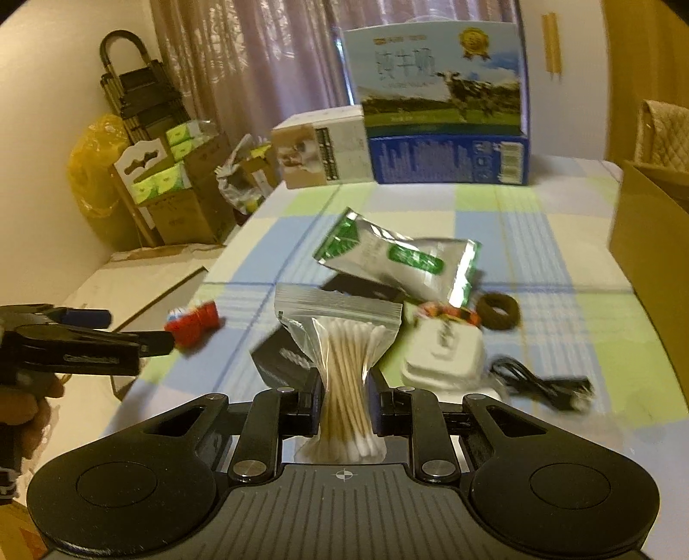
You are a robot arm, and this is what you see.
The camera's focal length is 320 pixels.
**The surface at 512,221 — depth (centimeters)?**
Approx. 40.6 cm.

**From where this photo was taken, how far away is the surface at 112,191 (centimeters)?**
Approx. 111.0 cm.

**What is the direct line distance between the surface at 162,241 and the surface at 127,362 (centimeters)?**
Approx. 127.7 cm.

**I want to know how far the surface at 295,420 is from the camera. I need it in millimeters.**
Approx. 89 mm.

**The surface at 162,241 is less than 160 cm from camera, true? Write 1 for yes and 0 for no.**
1

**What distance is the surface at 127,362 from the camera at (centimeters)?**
Approx. 17.1 cm.

